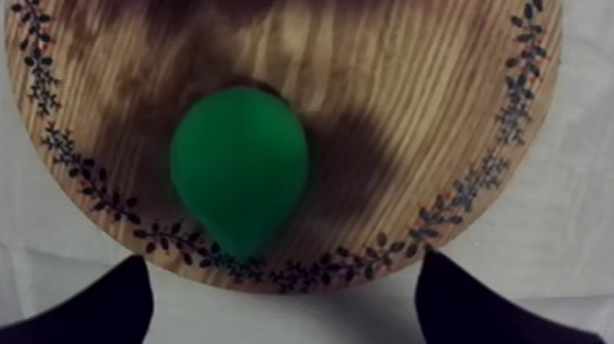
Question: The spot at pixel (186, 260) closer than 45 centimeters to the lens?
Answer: yes

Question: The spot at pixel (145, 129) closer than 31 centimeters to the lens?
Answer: yes

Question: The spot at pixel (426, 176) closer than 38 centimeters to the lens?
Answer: yes

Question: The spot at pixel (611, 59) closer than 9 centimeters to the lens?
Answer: no

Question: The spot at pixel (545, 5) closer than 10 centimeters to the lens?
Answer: no

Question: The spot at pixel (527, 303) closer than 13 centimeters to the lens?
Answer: no

